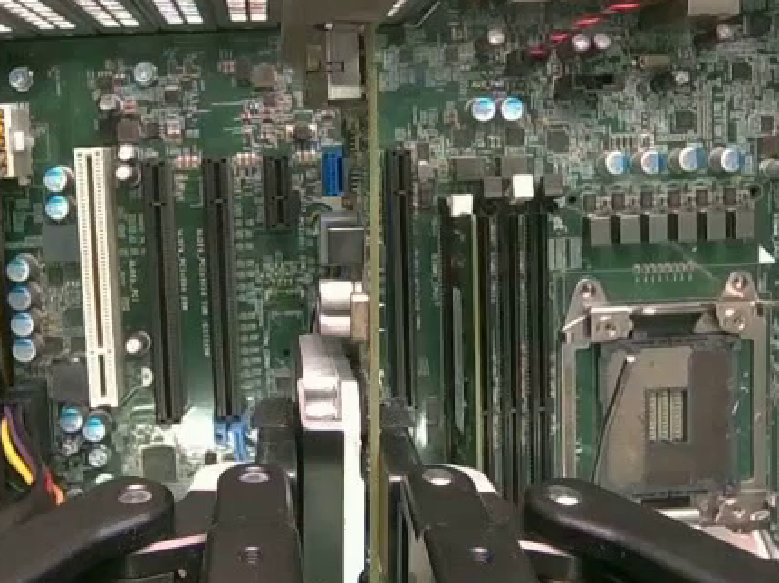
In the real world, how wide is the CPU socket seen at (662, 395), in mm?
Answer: 77 mm
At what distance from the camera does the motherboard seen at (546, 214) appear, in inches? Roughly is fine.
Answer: 10 in
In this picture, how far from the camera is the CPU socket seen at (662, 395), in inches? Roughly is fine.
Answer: 10 in
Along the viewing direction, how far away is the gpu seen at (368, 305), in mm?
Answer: 142 mm
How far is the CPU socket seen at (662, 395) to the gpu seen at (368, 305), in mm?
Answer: 171 mm
